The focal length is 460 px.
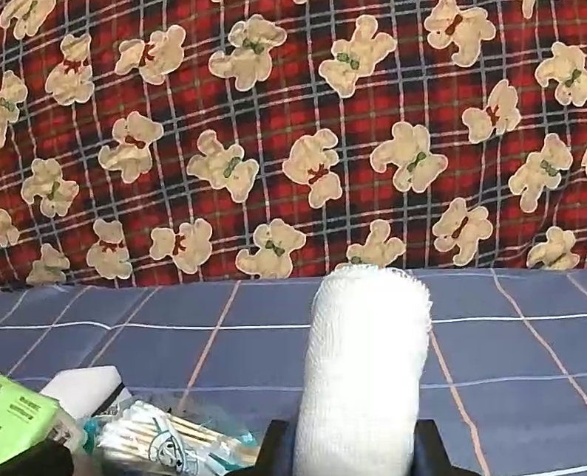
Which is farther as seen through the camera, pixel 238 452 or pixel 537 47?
pixel 537 47

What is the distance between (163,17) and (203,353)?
1.060ft

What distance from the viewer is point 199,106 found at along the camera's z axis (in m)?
0.43

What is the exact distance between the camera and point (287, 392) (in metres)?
0.28

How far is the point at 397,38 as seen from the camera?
409 mm

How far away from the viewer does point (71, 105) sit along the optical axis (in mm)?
427

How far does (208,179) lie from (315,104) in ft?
0.43

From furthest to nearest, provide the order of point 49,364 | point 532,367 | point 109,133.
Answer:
point 109,133 > point 49,364 > point 532,367

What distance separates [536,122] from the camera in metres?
0.42

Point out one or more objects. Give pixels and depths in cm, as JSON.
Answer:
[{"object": "white gauze roll", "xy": [362, 399], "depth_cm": 10.2}]

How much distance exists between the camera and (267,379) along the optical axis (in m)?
0.30

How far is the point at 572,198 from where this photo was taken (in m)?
0.44

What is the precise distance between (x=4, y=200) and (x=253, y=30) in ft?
1.10

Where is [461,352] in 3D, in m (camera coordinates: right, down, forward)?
(0.125, 0.084, 0.315)

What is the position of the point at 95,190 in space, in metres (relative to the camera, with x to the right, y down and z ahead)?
(-0.215, -0.058, 0.461)

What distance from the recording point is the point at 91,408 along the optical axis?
226mm

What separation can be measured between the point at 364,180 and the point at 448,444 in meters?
0.29

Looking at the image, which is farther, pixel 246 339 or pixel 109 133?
pixel 109 133
